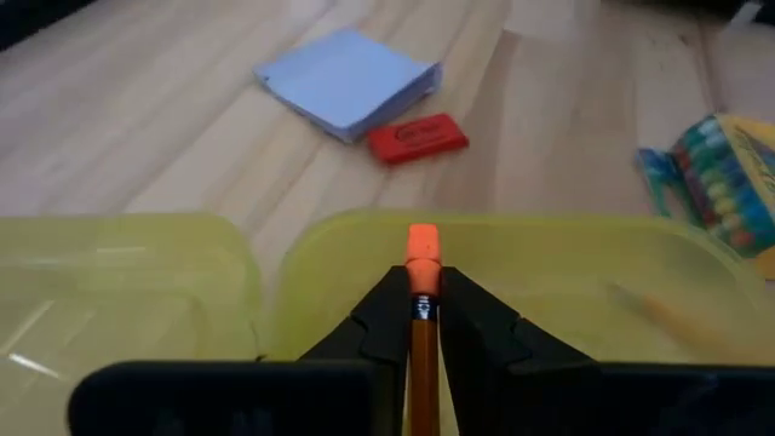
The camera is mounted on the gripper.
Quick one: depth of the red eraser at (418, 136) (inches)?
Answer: 7.6
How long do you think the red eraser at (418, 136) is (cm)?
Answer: 4.8
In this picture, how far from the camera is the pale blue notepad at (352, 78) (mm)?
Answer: 217
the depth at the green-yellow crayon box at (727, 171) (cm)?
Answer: 17.2
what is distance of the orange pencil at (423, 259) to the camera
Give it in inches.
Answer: 4.1
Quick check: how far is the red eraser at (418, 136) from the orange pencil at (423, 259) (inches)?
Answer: 4.1
